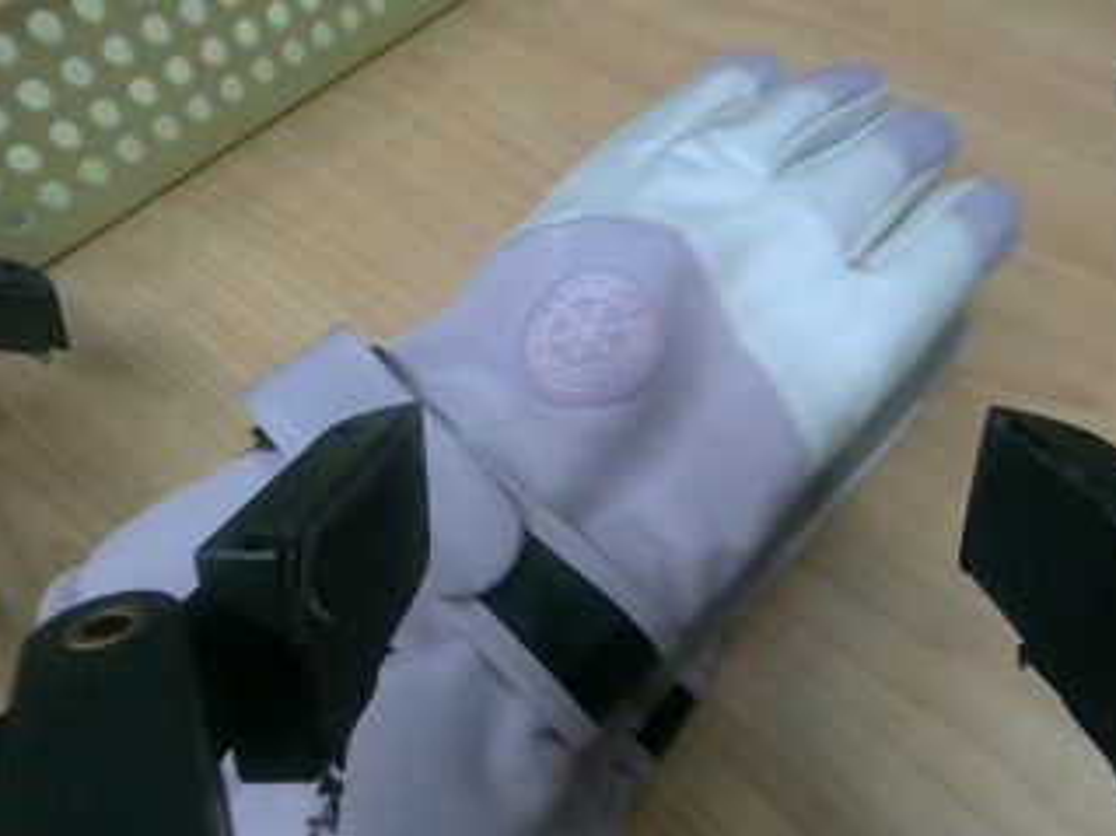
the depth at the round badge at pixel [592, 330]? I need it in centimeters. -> 15.0
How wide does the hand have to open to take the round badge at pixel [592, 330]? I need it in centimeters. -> 2.7
